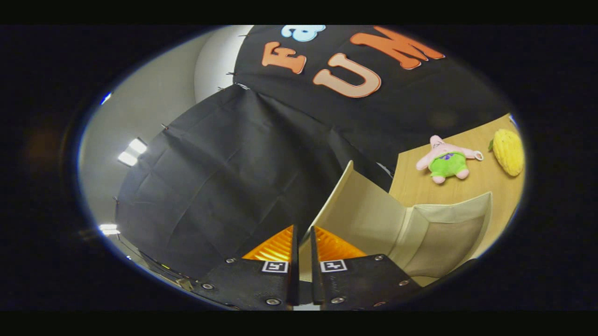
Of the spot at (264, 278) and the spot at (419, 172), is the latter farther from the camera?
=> yes
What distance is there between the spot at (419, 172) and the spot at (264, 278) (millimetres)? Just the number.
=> 521
